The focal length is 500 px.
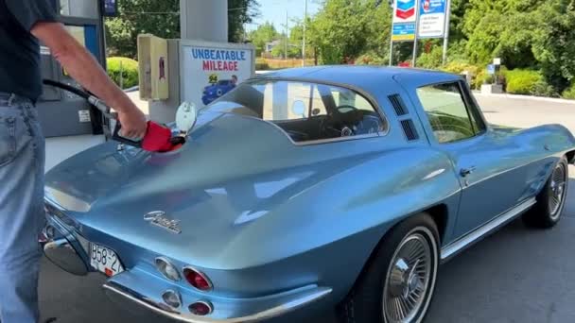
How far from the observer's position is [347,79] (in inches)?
122

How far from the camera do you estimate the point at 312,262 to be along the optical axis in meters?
2.01

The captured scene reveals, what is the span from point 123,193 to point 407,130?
5.18 ft

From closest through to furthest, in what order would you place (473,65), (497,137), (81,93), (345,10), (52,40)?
1. (52,40)
2. (81,93)
3. (497,137)
4. (473,65)
5. (345,10)

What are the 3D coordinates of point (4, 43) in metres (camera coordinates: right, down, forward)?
(-1.04, -0.43, 1.84)

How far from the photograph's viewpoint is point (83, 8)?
4.94m

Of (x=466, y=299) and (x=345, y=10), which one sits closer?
(x=466, y=299)

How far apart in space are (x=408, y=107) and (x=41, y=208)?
79.0 inches

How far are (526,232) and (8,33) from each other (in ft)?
13.6

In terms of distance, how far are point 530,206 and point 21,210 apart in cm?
363

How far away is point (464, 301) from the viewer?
10.3ft

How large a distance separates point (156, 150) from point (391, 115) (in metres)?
1.32

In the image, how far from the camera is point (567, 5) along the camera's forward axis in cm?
2150

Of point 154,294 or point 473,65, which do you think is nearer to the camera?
point 154,294

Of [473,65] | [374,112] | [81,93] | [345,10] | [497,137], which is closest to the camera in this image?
[81,93]

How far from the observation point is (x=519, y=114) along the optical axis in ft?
48.2

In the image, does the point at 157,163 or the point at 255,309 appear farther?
the point at 157,163

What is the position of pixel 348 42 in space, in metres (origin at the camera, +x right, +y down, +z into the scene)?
(4.28, -8.40, 35.25)

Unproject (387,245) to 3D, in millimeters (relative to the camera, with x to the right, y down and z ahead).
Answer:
(467, 392, 2354)

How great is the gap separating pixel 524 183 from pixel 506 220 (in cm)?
32

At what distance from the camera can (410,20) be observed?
20.6 meters

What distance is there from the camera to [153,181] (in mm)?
2402

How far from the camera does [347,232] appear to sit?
6.95 ft
